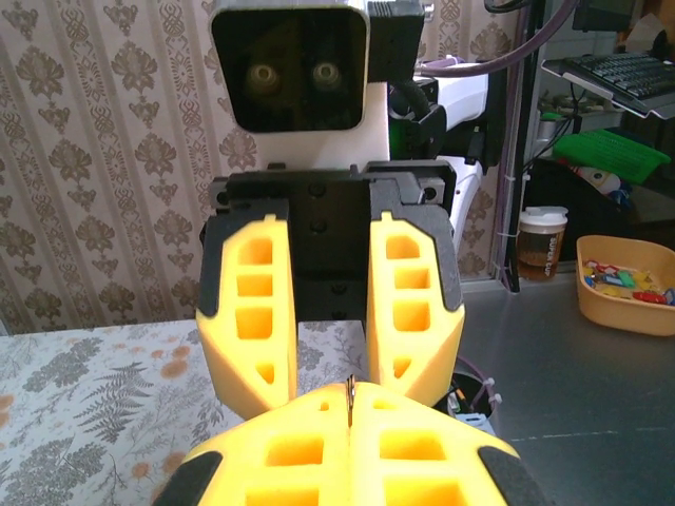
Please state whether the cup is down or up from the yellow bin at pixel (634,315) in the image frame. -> Up
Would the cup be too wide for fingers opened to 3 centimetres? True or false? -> True
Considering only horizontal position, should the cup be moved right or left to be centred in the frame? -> Left
